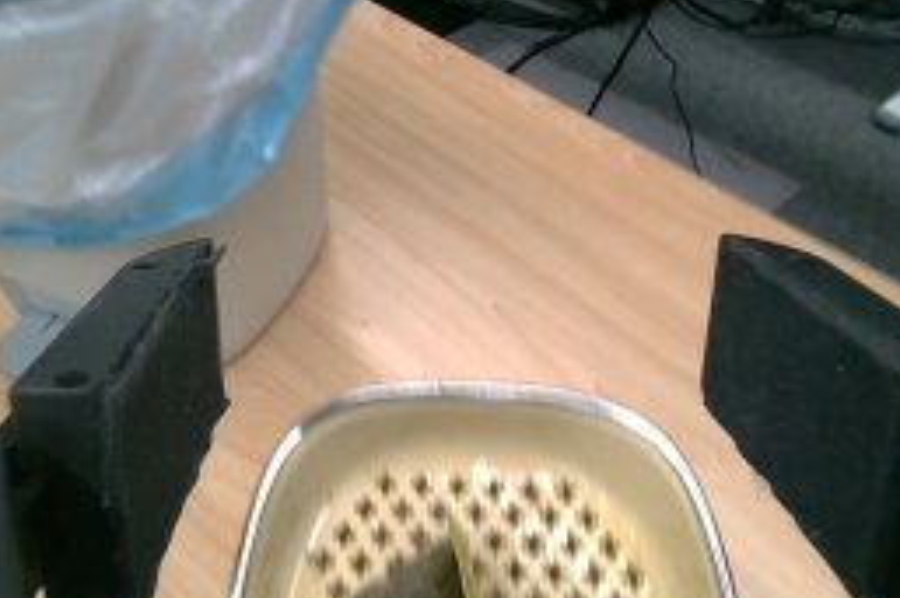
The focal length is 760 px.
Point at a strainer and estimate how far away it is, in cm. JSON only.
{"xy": [527, 470], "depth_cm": 26.6}
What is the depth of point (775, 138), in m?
1.547
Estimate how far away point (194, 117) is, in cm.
27.8
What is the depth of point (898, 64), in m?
1.708
